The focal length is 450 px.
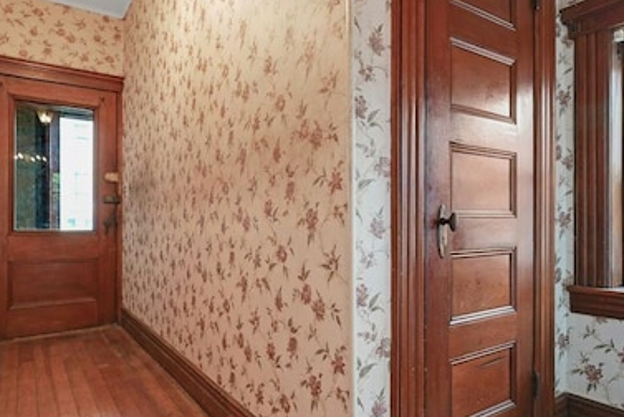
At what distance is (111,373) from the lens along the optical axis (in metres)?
2.78

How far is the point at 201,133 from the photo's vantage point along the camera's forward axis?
7.74ft

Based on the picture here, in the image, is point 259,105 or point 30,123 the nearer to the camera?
point 259,105

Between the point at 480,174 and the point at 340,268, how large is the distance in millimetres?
680

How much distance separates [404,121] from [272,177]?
552mm

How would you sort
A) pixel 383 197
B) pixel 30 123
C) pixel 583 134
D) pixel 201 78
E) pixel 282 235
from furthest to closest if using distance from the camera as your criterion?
pixel 30 123 > pixel 201 78 > pixel 583 134 > pixel 282 235 > pixel 383 197

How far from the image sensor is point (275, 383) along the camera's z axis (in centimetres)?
164

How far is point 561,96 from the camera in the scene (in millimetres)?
1959

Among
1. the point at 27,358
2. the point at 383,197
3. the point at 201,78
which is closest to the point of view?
the point at 383,197

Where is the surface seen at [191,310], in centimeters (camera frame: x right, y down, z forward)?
(-64, 55, 246)

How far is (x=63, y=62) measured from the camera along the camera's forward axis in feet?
12.5

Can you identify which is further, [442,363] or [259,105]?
[259,105]

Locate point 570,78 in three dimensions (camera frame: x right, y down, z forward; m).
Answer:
(1.17, -0.59, 1.97)

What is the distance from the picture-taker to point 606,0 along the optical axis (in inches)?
71.2

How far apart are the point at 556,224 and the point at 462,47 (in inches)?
35.6

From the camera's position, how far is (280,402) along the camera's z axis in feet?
5.26

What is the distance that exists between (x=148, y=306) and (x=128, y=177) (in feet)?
3.75

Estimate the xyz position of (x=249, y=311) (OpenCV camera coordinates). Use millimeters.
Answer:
(-247, 419, 1825)

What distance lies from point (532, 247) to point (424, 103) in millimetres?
826

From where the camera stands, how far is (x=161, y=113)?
3.06 meters

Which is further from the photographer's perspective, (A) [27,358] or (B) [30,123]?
(B) [30,123]

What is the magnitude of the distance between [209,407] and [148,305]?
4.35 feet

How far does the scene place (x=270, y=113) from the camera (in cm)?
169
